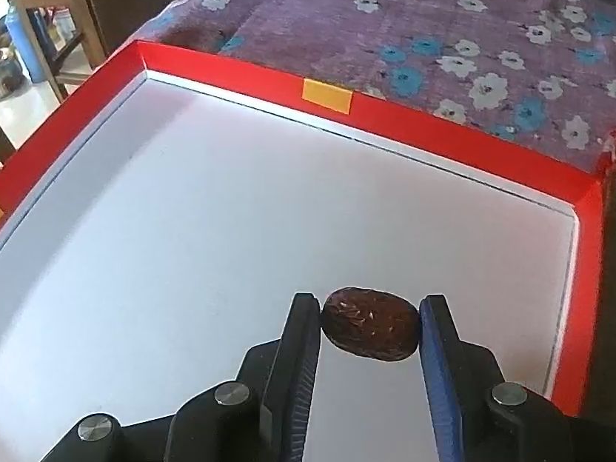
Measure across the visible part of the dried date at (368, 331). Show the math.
True span ≈ 1.8 cm
Endpoints: (362, 357), (379, 291)
Apparent span = √((379 − 362)² + (357 − 291)²) = 68 px
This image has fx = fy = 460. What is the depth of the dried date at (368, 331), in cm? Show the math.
Depth = focal length × true span / apparent span = 460 × 1.8 / 68 = 12.2 cm
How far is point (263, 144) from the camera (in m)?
0.217
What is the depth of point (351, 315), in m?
0.117
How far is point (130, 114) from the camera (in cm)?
22.5
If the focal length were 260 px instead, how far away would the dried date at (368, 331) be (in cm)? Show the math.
Depth = focal length × true span / apparent span = 260 × 1.8 / 68 = 6.9 cm
